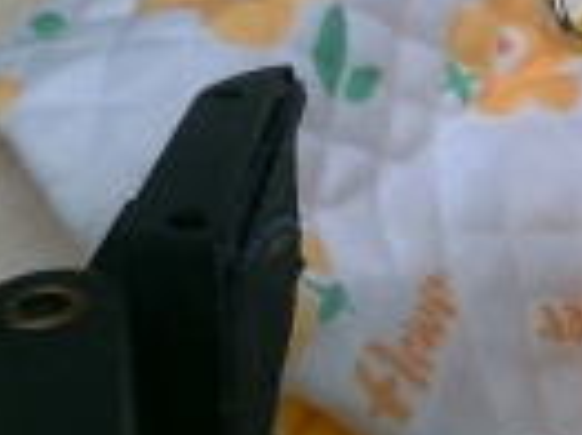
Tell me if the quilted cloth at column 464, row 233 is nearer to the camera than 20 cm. yep
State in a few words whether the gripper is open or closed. Unclear from this view
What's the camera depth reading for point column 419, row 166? 14.9 cm
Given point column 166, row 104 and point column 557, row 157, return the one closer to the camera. point column 166, row 104
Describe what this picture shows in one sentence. A blurry close-up shows black gripper parts with holes in them in front of a white quilted cloth printed with orange flowers, green leaves and the word "flower".
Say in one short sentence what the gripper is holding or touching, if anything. It doesn't appear to be holding anything, and I can't tell whether it is touching the cloth behind it.
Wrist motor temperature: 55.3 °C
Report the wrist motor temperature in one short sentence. The wrist motor temperature is 55.3 °C.
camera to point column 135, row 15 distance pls 14.7 cm
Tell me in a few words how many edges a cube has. 12 edges
